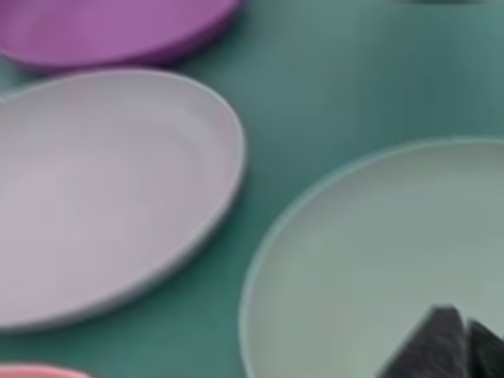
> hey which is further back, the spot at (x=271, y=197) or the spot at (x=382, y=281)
The spot at (x=271, y=197) sits farther back.
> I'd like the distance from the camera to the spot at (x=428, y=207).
That's 32.5 cm.
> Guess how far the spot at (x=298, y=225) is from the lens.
Close to 31.3 cm.
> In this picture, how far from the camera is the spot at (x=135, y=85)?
The spot at (x=135, y=85) sits about 43.2 cm away.
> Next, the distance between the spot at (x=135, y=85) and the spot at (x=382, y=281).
~21.0 cm
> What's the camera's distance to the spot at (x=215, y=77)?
45.6 cm from the camera.
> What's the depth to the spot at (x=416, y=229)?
32.0 cm.
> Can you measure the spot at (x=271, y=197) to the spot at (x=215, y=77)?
Roughly 12.4 cm.
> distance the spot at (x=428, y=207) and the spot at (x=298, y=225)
The distance is about 6.7 cm.
